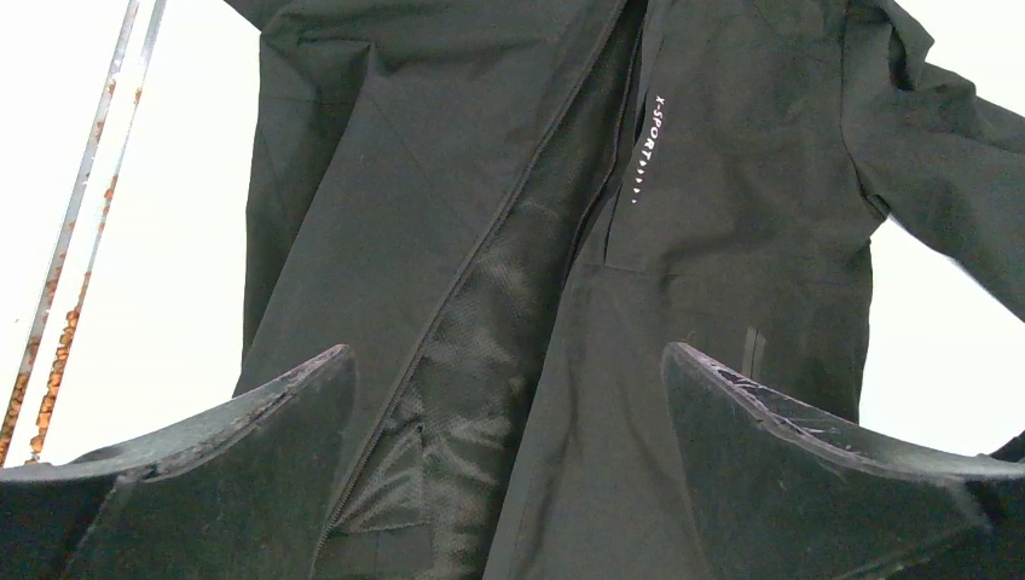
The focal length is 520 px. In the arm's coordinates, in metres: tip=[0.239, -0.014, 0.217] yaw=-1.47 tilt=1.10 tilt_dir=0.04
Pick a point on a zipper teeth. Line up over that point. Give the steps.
Zipper teeth: pixel (411, 367)
Going straight down, the gripper lands at: (475, 382)
Error right in the picture ≈ -0.041 m
Error up in the picture ≈ 0.008 m
Picture right, in the arm's axes = (cos(yaw), sin(yaw)) = (cos(-1.47), sin(-1.47)) = (0.101, -0.995)
Picture up, in the arm's axes = (-sin(yaw), cos(yaw)) = (0.995, 0.101)
Move = error right × picture right + error up × picture up = -0.041 × (0.101, -0.995) + 0.008 × (0.995, 0.101) = (0.004, 0.042) m
Target = tip + move = (0.239, -0.014) + (0.004, 0.042) = (0.243, 0.028) m
Distance to move = √(0.004² + 0.042²) = 0.042 m
Lined up to begin with (within 0.02 m)? 0.042 ≥ 0.02, so no
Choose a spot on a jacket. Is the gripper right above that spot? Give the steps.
Jacket: pixel (574, 181)
Going straight down, the gripper lands at: (475, 382)
Error right in the picture ≈ 0.071 m
Error up in the picture ≈ 0.147 m
Picture right, in the arm's axes = (cos(yaw), sin(yaw)) = (cos(-1.47), sin(-1.47)) = (0.101, -0.995)
Picture up, in the arm's axes = (-sin(yaw), cos(yaw)) = (0.995, 0.101)
Move = error right × picture right + error up × picture up = 0.071 × (0.101, -0.995) + 0.147 × (0.995, 0.101) = (0.153, -0.056) m
Target = tip + move = (0.239, -0.014) + (0.153, -0.056) = (0.392, -0.070) m
Distance to move = √(0.153² + (-0.056)²) = 0.163 m
Lined up (within 0.02 m)? 0.163 ≥ 0.02, so no
